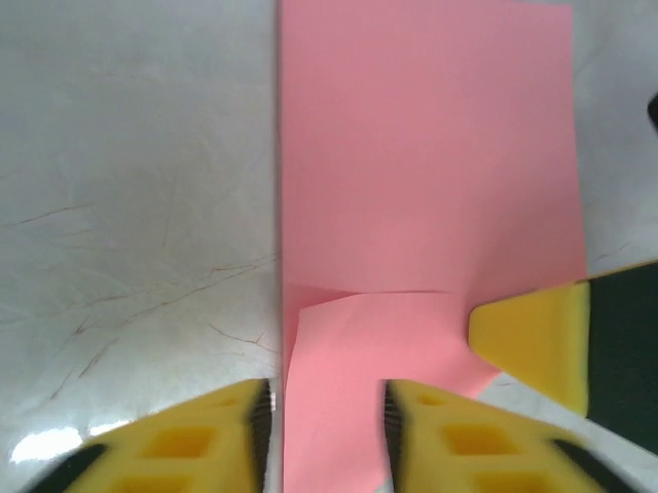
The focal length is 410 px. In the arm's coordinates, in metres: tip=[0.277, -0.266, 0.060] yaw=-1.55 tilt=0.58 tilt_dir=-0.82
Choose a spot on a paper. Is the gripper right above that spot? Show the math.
Paper: pixel (362, 339)
Where the gripper would land: (268, 347)
Offset right in the image ≈ 0.035 m
Offset up in the image ≈ -0.003 m
Image right, in the arm's axes = (cos(yaw), sin(yaw)) = (cos(-1.55), sin(-1.55)) = (0.021, -1.000)
Image up, in the arm's axes = (-sin(yaw), cos(yaw)) = (1.000, 0.021)
Move = offset right * image right + offset up * image up = 0.035 * (0.021, -1.000) + (-0.003) * (1.000, 0.021) = (-0.002, -0.035) m
Target = tip + move = (0.277, -0.266) + (-0.002, -0.035) = (0.275, -0.301) m
Length of the move = sqrt((-0.002)^2 + (-0.035)^2) = 0.035 m
Lined up (within 0.02 m)? 0.035 >= 0.02, so no
